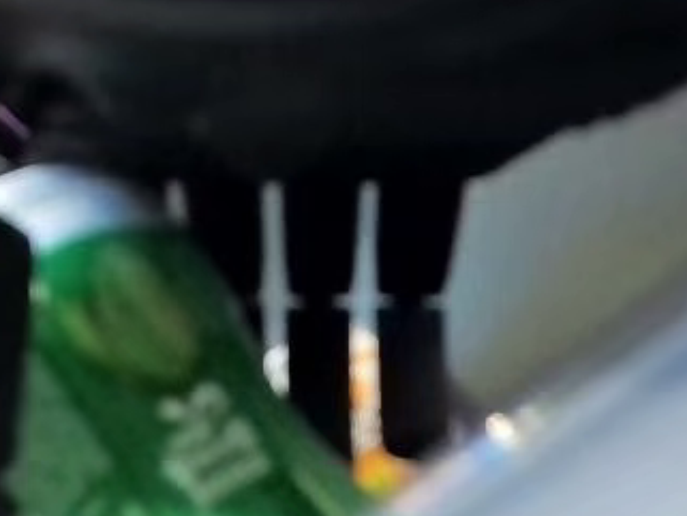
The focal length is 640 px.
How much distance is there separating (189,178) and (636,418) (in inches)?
2.38

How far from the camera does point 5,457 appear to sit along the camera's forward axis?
0.06m

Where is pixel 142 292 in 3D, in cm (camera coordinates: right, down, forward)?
(-2.4, 0.4, 7.6)

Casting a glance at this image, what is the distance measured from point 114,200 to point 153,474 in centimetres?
3.4

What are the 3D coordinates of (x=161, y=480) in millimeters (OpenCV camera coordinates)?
(-20, 25, 69)

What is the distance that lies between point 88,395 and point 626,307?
242mm

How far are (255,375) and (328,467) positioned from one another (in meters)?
0.01

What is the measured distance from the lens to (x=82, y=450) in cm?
7.0

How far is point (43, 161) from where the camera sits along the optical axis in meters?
0.07

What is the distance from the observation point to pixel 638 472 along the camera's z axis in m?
0.07

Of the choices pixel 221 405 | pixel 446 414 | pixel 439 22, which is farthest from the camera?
pixel 446 414

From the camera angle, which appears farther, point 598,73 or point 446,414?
point 446,414

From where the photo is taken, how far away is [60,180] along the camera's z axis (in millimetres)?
78

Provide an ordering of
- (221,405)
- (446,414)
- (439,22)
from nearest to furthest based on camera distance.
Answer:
(439,22) < (221,405) < (446,414)

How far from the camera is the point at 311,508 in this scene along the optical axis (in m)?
0.07

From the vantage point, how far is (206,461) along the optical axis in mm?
70

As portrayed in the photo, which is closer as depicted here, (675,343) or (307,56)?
(307,56)

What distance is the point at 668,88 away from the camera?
0.07 metres

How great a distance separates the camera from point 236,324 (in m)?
0.08

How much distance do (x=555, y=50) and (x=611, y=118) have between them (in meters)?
0.02

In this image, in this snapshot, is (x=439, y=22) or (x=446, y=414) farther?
(x=446, y=414)

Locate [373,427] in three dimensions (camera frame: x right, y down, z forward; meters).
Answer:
(0.005, 0.030, 0.112)
